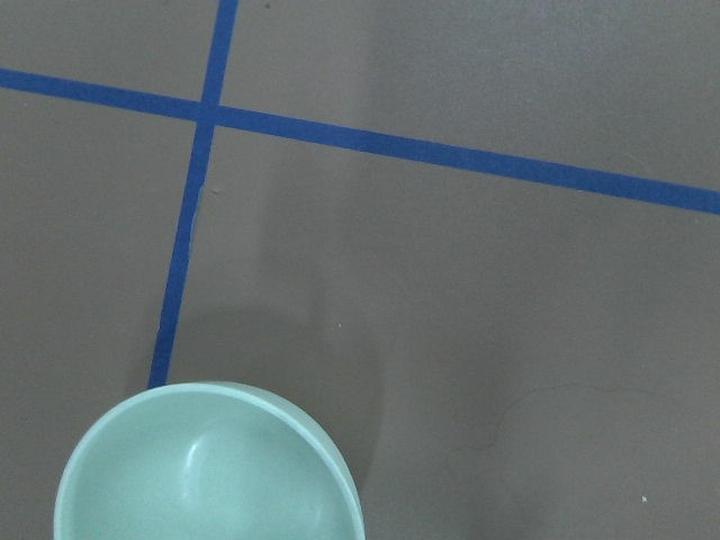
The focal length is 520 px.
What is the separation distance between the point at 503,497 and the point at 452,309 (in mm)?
94

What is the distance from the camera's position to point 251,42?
25.9 cm

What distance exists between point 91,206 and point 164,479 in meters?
0.145

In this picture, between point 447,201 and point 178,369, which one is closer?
point 447,201

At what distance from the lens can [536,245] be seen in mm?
243

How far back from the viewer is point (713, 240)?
23.2 cm

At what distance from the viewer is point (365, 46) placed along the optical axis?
0.251m

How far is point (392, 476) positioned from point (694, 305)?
0.162 meters

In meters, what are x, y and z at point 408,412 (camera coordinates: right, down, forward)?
(0.024, 0.071, 0.254)

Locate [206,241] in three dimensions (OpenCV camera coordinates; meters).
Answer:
(-0.079, -0.014, 0.266)

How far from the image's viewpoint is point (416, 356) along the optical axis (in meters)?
0.253

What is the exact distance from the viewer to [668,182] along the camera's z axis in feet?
0.767

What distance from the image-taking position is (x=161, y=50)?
266mm

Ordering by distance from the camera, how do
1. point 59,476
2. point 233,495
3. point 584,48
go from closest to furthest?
point 584,48 < point 233,495 < point 59,476

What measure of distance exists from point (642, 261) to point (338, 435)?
0.547 ft

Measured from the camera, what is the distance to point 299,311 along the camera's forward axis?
0.260 m

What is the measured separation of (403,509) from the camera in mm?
257

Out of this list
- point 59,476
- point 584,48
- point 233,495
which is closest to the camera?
point 584,48

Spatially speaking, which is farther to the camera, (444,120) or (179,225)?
(179,225)

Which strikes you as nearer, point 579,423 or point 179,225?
point 579,423

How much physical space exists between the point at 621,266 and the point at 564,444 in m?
0.088

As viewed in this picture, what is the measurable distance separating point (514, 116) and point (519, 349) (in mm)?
109

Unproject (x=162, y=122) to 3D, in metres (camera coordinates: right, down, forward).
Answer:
(-0.102, -0.075, 0.267)
